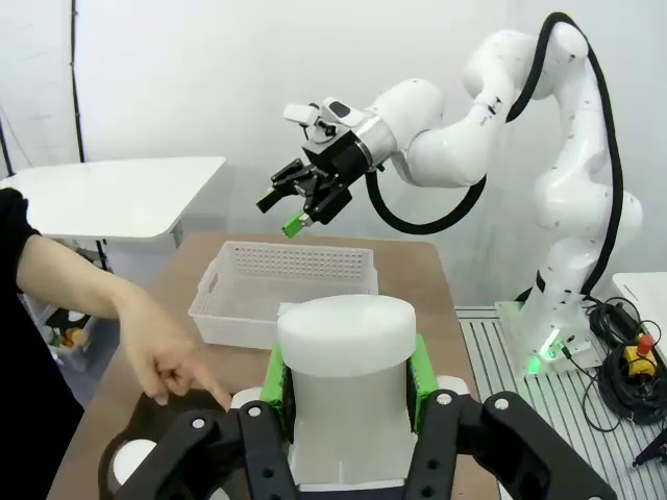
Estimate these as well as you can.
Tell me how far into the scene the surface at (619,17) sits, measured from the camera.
About 93.2 cm.
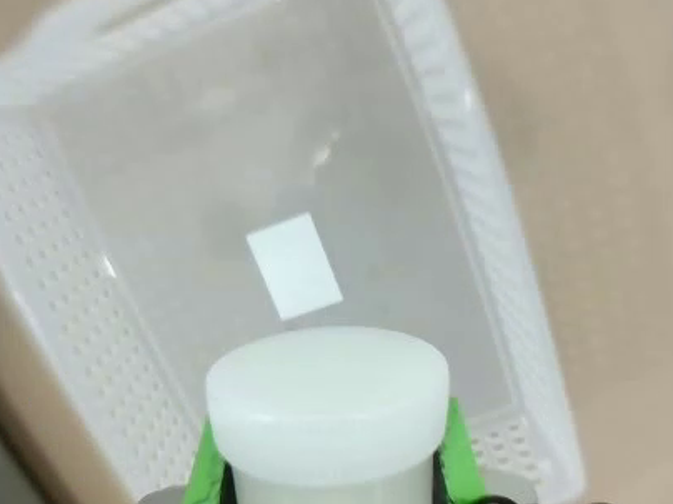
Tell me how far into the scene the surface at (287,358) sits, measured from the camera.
About 13.4 cm.
